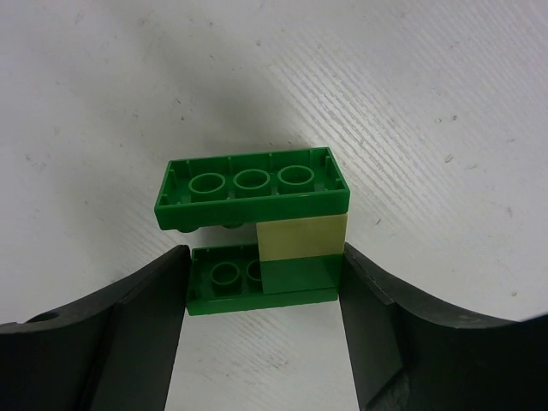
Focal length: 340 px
* **pixel x=82, y=384 depth estimate:** 0.066 meters.
* **range to pixel x=497, y=243:** 0.173 meters.
* **camera depth of pixel x=56, y=151:** 0.157 meters.
